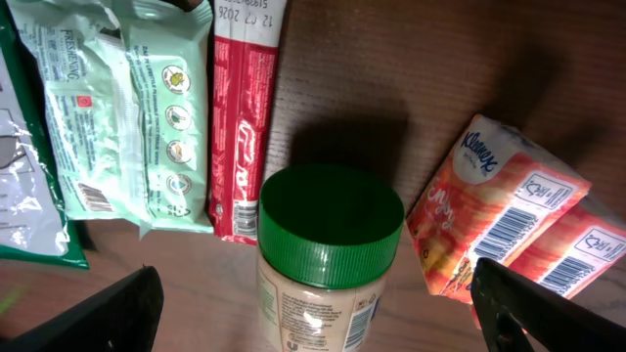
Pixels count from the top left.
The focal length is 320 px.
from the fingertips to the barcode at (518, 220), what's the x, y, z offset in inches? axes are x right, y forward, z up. (3.2, 1.1, 0.7)
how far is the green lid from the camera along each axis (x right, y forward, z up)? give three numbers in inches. (0.3, 5.1, -0.7)
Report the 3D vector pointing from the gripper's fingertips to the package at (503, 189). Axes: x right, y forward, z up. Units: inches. (2.9, 1.0, 1.2)
